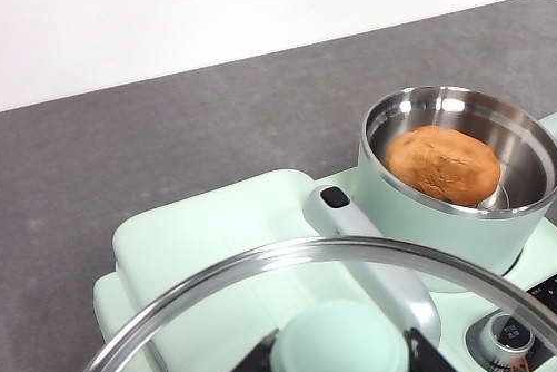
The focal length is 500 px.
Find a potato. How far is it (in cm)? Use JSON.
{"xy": [443, 163], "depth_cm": 39.4}
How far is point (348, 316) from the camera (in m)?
0.114
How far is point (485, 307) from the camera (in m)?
0.394
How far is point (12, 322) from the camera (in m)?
0.407
